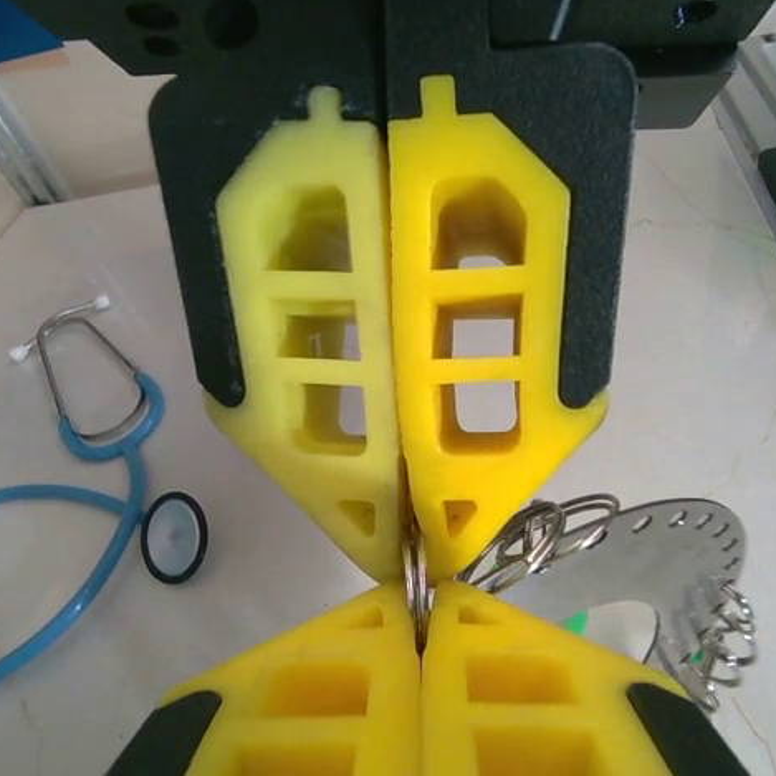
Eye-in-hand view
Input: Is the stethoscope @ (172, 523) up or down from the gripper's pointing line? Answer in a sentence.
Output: It's down.
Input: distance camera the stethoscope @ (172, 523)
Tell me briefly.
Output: About 34.1 centimeters from the camera.
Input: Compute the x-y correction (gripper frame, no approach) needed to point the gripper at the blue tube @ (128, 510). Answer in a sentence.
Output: Go 16.1 centimeters to the left and 14.8 centimeters down.
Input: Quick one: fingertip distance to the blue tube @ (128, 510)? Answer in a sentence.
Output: I estimate 30.9 centimeters.
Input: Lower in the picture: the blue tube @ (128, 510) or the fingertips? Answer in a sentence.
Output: The fingertips are lower in the picture.
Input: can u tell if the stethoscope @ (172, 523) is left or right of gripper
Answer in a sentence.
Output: I'd say left.
